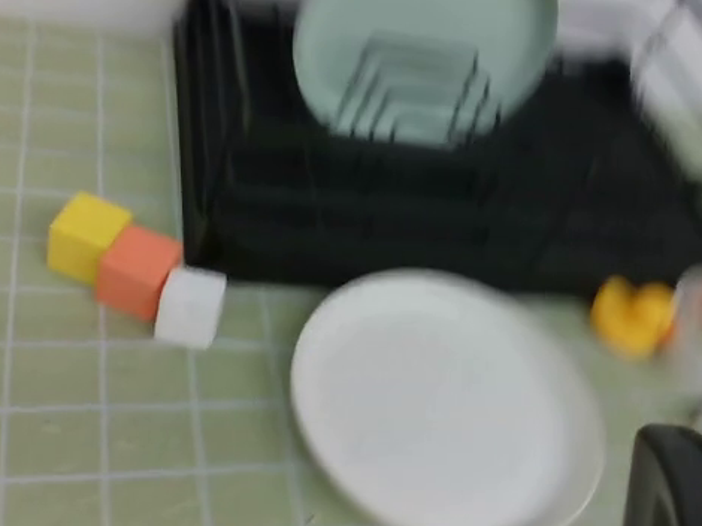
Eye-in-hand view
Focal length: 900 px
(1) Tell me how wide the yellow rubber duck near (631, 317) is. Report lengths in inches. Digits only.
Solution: 2
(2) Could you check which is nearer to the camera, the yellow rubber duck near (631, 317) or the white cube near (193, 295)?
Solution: white cube
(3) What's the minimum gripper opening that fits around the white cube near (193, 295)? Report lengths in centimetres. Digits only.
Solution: 3
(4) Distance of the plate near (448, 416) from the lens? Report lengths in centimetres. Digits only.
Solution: 53
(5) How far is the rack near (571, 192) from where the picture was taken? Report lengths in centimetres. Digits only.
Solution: 70
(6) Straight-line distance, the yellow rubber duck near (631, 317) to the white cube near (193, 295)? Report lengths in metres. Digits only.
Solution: 0.29
